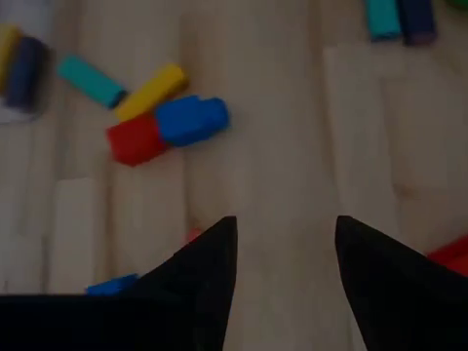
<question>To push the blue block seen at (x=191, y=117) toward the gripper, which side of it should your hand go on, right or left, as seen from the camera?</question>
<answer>left</answer>
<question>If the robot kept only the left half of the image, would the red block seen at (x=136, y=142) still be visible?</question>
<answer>yes</answer>
